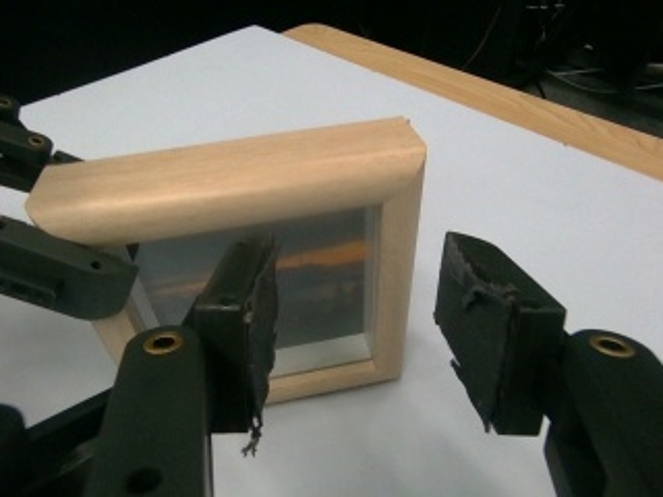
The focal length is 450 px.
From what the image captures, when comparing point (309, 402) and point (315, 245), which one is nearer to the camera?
point (315, 245)

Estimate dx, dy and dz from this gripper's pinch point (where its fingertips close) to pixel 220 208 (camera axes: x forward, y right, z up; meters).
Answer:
(0.021, -0.038, 0.018)

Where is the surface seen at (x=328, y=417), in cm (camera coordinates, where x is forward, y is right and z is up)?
(20.7, -0.2, -7.8)

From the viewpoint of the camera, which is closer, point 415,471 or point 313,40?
point 415,471

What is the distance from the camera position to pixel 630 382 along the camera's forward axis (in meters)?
0.06

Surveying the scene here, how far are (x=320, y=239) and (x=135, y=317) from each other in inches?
2.78

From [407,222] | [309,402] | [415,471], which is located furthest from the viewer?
[309,402]

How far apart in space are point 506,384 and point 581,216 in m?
0.26

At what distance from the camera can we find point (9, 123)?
15.8cm

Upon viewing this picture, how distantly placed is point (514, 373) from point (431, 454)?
136 millimetres

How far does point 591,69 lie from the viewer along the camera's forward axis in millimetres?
1705

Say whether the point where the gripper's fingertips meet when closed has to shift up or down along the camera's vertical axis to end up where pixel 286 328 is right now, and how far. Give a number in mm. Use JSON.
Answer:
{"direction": "down", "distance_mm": 27}

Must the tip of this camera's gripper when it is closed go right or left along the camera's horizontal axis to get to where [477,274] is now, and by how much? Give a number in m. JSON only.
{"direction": "right", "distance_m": 0.023}

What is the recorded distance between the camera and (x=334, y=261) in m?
0.17

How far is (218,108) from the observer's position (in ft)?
1.36

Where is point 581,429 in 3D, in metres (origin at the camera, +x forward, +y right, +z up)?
(0.067, 0.037, -0.027)

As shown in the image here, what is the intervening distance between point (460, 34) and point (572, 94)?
61.5 centimetres

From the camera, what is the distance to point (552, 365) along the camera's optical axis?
0.241 ft

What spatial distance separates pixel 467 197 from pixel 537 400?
9.89 inches

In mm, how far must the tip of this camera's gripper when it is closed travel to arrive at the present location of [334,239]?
54

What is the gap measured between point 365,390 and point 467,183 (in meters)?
0.18

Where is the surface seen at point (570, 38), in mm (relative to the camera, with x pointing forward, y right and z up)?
(1730, 906, 798)

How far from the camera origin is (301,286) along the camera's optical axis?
177 millimetres

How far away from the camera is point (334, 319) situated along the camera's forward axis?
0.19 m

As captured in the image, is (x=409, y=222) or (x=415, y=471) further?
(x=415, y=471)

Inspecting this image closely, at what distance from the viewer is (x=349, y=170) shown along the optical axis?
0.14 metres

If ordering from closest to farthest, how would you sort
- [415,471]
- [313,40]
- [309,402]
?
[415,471], [309,402], [313,40]
